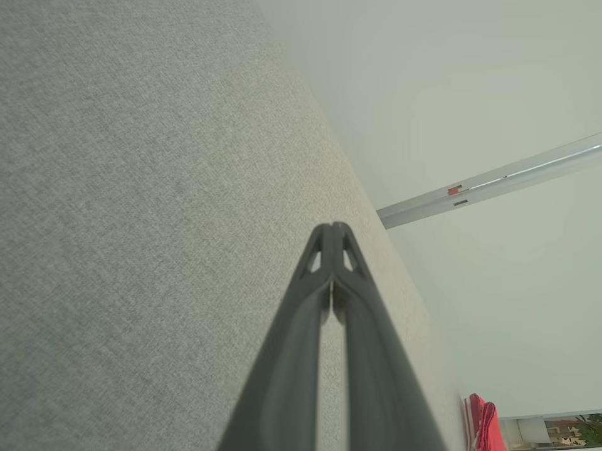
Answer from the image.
Operator: Pixel (530, 388) from pixel (513, 289), distance, in mm?
Robot: 539 mm
Operator: quick q: pixel (249, 116) farther from cam than pixel (27, 352)?
Robot: yes
Operator: Work out how far pixel (530, 388) is from the camera's viewpoint. I need it in mm.
Robot: 1109 mm
Operator: Between pixel (131, 419) and pixel (123, 101), which is further from where the shot was taken?
Robot: pixel (123, 101)
